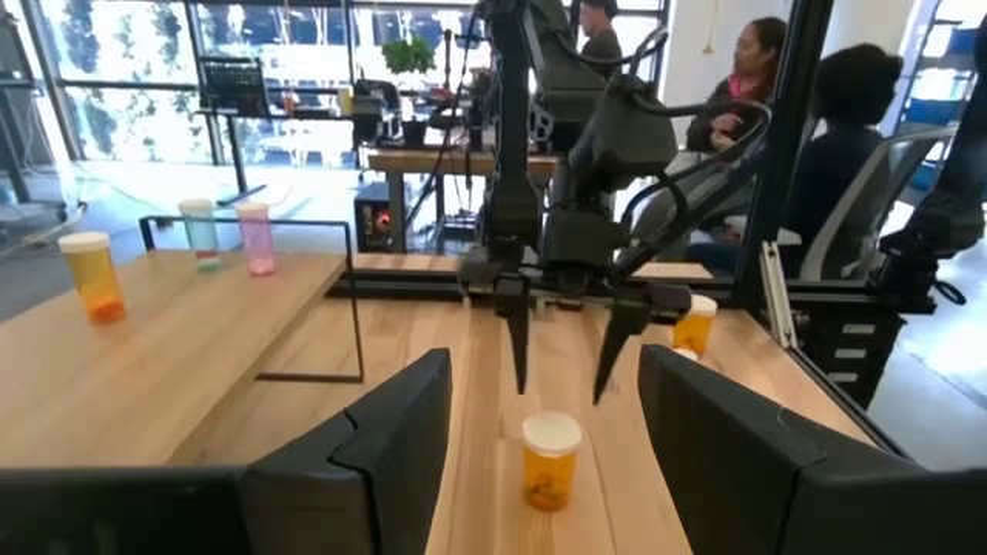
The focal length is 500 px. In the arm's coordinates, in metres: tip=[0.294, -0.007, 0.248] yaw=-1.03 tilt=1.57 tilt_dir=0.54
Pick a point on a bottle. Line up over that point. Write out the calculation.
Bottle: pixel (549, 458)
Where the gripper would land: below the image
Offset right in the image ≈ 0.036 m
Offset up in the image ≈ 0.211 m
Image right, in the arm's axes = (cos(yaw), sin(yaw)) = (cos(-1.03), sin(-1.03)) = (0.515, -0.857)
Image up, in the arm's axes = (-sin(yaw), cos(yaw)) = (0.857, 0.515)
Move = offset right · image right + offset up · image up = 0.036 · (0.515, -0.857) + 0.211 · (0.857, 0.515) = (0.199, 0.078) m
New position = tip + move = (0.294, -0.007) + (0.199, 0.078) = (0.493, 0.071) m
Length of the move = √(0.199² + 0.078²) = 0.214 m
Already lined up (within 0.02 m)? 0.214 ≥ 0.02, so no
